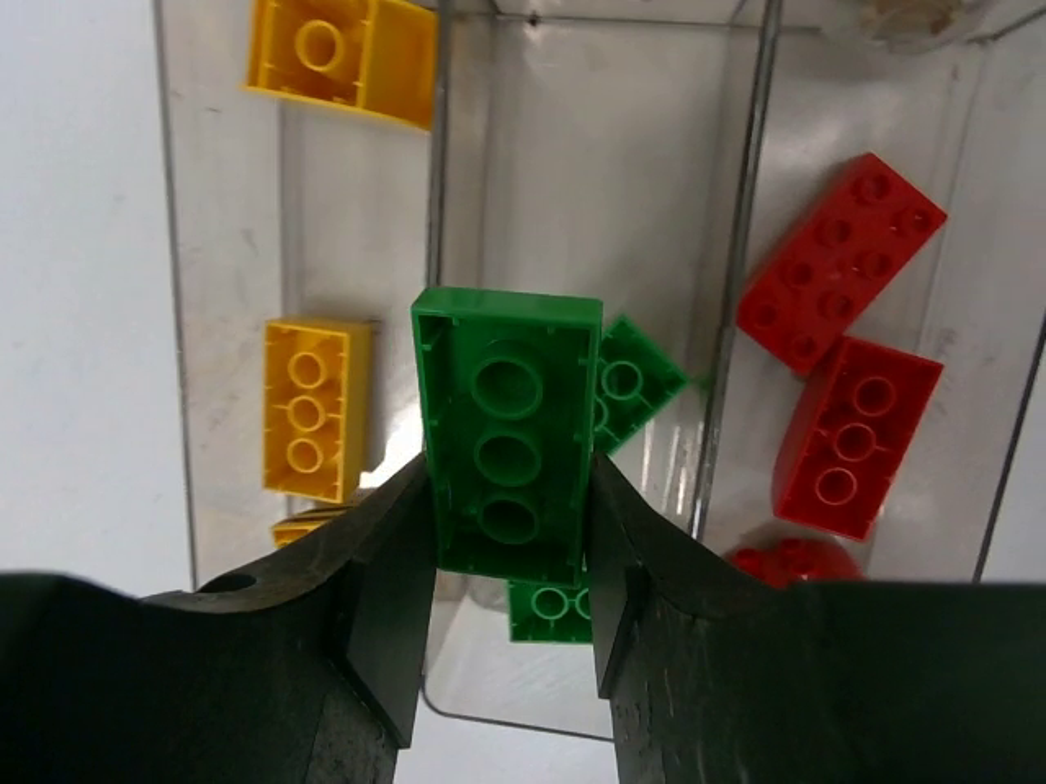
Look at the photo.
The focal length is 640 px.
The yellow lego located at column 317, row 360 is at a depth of 22 centimeters.
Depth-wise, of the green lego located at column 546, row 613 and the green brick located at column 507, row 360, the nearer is the green brick.
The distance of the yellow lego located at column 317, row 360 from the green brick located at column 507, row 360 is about 13 centimeters.
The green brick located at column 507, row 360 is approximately 3 centimeters in width.
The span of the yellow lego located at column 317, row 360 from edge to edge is 4 centimeters.
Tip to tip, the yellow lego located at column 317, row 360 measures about 7 centimeters.
